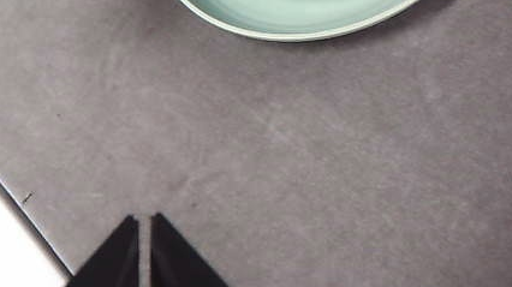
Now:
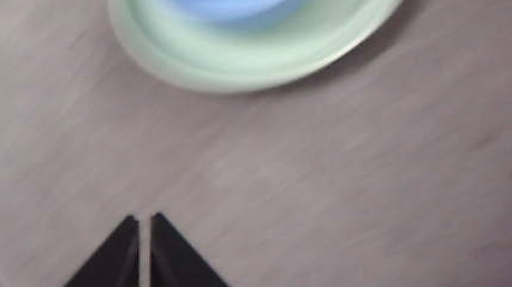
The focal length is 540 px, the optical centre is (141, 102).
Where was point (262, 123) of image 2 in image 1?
[322, 77]
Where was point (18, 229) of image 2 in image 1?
[66, 192]
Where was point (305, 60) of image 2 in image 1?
[371, 8]
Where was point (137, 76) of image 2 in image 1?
[184, 31]
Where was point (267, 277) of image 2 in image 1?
[332, 240]
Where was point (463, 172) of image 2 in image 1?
out of view
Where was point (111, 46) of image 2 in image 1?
[155, 0]
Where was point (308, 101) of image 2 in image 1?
[373, 53]
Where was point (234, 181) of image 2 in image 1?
[294, 140]
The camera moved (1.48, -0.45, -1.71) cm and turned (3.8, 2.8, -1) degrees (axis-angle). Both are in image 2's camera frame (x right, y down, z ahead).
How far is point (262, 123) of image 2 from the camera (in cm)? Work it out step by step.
Same point in image 1: (322, 77)
Lens distortion: small
With the camera's turn undone = (322, 77) rotated by (-3.8, -2.8, 1) degrees = (293, 116)
Disparity in x = 293 - 262 = 31 px
Pixels from centre = 293 - 141 = 152 px
Depth = (focal length · move right - pixels from centre · move ahead) / disparity = (540 · 1.48 - 152 · (-1.71)) / 31 = (799.2 - (-259.92)) / 31 = 1059.12 / 31 = 34.2 cm
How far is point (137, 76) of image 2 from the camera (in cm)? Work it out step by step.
Same point in image 1: (184, 31)
Lens distortion: small
With the camera's turn undone = (184, 31) rotated by (-3.8, -2.8, 1) degrees = (158, 68)
Disparity in x = 158 - 137 = 21 px
Pixels from centre = 158 - 141 = 17 px
Depth = (focal length · move right - pixels from centre · move ahead) / disparity = (540 · 1.48 - 17 · (-1.71)) / 21 = (799.2 - (-29.07)) / 21 = 828.27 / 21 = 39.4 cm
